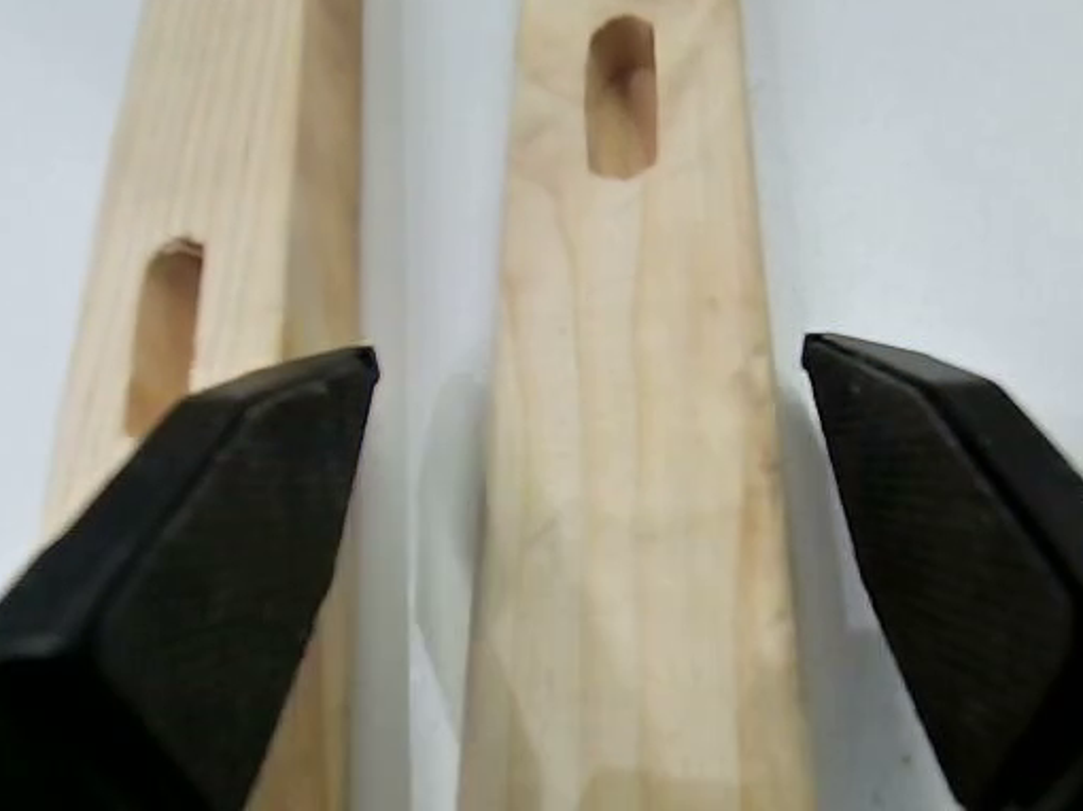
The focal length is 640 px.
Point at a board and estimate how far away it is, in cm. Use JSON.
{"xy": [226, 264], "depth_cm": 12.3}
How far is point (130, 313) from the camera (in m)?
0.126
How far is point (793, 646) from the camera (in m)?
0.078
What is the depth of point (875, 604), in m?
0.080
